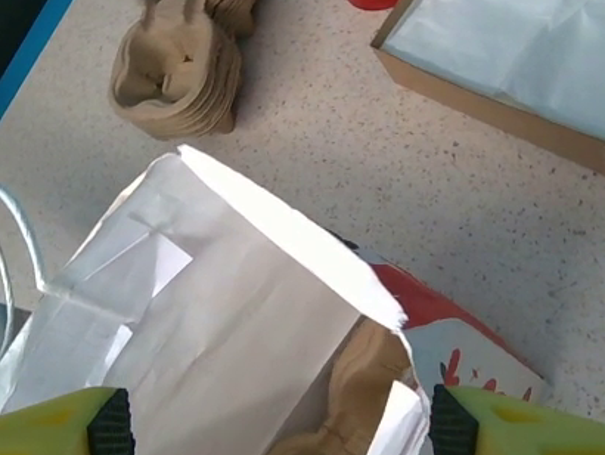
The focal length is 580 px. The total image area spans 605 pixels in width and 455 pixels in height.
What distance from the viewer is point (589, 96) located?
36.1 centimetres

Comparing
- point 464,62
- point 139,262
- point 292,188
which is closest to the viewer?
point 139,262

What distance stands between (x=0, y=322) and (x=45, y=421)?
24.3cm

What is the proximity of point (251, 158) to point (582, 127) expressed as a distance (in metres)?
0.279

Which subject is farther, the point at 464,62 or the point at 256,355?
the point at 464,62

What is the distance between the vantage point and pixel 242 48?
582mm

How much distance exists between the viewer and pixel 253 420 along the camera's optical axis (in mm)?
357

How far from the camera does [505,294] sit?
393 mm

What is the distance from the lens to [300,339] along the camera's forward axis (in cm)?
34.8

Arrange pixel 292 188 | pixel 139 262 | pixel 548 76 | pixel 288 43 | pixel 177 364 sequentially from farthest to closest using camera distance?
pixel 288 43, pixel 292 188, pixel 548 76, pixel 177 364, pixel 139 262

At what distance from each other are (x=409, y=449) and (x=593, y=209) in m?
0.272

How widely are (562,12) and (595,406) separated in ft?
0.824

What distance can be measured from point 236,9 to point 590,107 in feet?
1.046

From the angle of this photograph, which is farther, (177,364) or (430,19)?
(430,19)

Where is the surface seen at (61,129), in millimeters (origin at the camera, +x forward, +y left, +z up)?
(687, 296, 120)

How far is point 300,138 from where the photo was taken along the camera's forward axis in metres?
0.512

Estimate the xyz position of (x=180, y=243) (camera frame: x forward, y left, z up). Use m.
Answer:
(0.246, 0.052, -0.007)

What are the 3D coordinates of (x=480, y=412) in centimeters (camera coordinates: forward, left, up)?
(8.0, -2.4, -2.5)

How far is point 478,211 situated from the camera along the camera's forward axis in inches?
16.47

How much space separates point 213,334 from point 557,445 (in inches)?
9.10

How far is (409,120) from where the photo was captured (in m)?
0.466

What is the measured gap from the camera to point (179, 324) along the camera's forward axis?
0.885ft

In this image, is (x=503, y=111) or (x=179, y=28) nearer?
(x=503, y=111)
